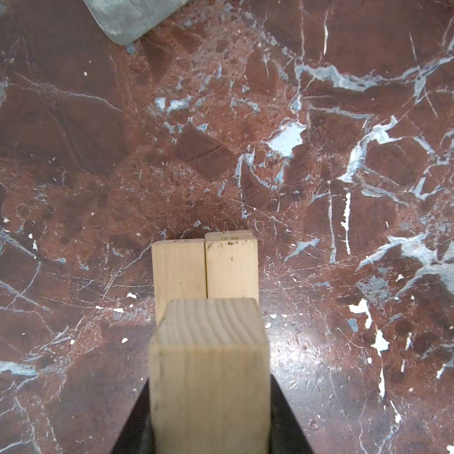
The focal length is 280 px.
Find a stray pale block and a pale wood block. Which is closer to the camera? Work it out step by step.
Stray pale block: pixel (178, 257), depth ≈ 13.0 cm
Pale wood block: pixel (208, 344), depth ≈ 6.6 cm
Comparison: 6.6 < 13.0
Answer: pale wood block
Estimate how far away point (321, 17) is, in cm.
14.8
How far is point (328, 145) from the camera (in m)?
0.154
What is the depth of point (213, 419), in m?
0.068
